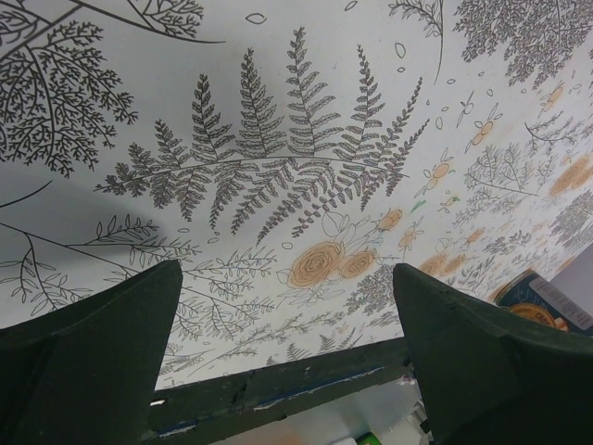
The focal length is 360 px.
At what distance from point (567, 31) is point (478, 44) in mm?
72

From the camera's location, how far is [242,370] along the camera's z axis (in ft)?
0.905

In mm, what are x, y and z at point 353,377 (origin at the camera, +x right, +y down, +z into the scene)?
(77, 182, 435)

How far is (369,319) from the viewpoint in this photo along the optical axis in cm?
33.6

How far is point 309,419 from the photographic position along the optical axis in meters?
0.473

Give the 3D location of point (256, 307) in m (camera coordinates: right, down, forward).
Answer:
(-0.021, 0.051, 0.228)

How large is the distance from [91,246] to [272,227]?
0.082 m

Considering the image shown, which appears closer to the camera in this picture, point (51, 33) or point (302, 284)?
point (51, 33)

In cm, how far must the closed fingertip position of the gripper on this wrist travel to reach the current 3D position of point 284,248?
5.2

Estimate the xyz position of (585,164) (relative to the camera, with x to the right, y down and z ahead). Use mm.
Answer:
(285, -59, 346)

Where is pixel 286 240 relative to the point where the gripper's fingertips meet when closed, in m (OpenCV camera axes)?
(0.000, -0.010, 0.049)

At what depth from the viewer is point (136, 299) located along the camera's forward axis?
107mm

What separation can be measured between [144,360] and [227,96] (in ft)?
0.300

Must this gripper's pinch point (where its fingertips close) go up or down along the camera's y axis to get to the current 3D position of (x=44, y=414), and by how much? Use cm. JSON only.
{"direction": "down", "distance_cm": 1.8}

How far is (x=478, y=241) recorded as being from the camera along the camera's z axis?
343 millimetres

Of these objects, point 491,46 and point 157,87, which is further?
point 491,46

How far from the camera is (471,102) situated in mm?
197

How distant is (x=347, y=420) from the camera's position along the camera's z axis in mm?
598

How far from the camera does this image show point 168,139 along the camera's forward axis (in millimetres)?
127

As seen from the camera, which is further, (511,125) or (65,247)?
(511,125)

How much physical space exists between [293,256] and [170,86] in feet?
0.395

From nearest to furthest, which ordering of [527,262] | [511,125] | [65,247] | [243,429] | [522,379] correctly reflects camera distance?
[522,379], [65,247], [511,125], [243,429], [527,262]

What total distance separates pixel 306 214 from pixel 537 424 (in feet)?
0.451

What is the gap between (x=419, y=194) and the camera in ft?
0.766

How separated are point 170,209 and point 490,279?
1.426 feet

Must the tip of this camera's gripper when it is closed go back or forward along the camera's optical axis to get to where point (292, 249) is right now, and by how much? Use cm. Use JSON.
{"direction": "forward", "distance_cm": 5.6}

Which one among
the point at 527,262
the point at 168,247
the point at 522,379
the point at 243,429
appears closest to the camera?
the point at 522,379
